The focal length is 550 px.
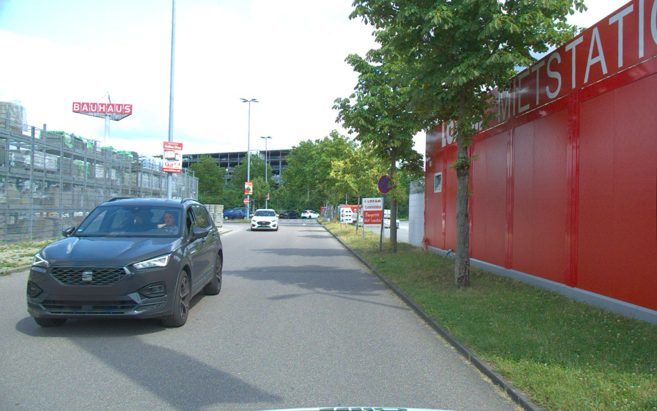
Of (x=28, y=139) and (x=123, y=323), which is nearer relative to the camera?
(x=123, y=323)

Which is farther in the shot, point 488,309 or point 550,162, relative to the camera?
point 550,162

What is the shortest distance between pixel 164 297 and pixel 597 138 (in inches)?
237

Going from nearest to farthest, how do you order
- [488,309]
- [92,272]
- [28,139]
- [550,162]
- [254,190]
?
[92,272] < [488,309] < [550,162] < [28,139] < [254,190]

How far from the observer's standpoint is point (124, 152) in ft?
114

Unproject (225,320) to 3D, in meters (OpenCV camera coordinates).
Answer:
(-1.50, 1.56, 7.65)

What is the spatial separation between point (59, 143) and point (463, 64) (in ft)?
62.7

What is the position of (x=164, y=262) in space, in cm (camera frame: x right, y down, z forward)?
(-218, 74, 709)

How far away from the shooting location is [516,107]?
10.2m

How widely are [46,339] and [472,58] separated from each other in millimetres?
7046

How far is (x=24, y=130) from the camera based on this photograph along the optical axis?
65.3ft

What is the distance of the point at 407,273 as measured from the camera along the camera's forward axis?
39.0ft

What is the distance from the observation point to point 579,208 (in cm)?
785

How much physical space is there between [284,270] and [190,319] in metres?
6.43

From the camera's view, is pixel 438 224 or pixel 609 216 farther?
pixel 438 224

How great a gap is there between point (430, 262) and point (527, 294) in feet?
16.9

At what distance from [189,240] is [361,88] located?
35.6 feet

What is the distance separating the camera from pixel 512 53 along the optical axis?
8296 mm

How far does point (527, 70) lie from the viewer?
9764 mm

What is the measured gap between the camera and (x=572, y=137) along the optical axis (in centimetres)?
807

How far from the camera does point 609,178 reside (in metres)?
7.09

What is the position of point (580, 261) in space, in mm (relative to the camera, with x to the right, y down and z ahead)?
(3482, 795, 7815)

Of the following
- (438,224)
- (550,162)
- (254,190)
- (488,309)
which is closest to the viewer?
(488,309)
